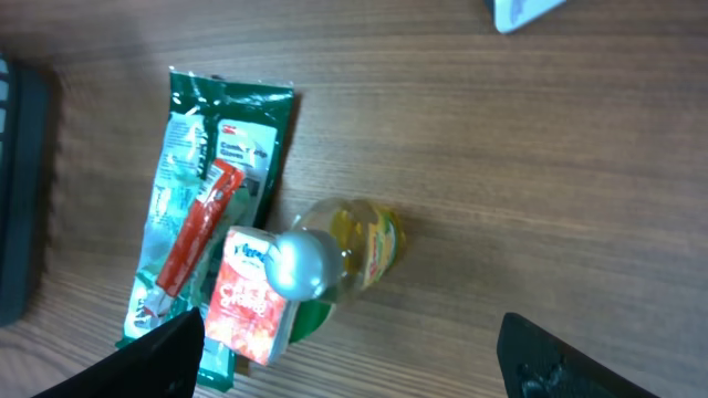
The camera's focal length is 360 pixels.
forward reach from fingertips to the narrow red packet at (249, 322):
10 cm
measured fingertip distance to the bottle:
8 cm
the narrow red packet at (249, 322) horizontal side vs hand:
left
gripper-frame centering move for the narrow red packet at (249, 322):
left: 6 cm, down: 9 cm
